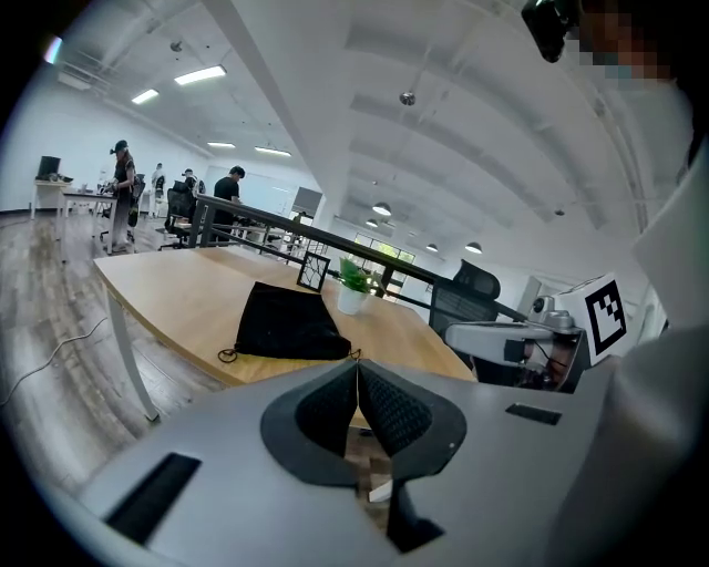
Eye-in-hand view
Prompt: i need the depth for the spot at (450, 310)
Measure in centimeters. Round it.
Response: About 85 cm

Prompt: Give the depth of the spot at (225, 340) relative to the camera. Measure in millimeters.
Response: About 253 mm

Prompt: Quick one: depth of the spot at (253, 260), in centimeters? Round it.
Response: About 78 cm

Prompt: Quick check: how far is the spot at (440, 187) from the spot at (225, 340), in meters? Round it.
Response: About 5.29 m

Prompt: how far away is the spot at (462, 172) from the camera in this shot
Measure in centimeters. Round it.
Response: About 313 cm

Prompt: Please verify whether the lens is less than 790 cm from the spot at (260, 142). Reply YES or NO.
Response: YES

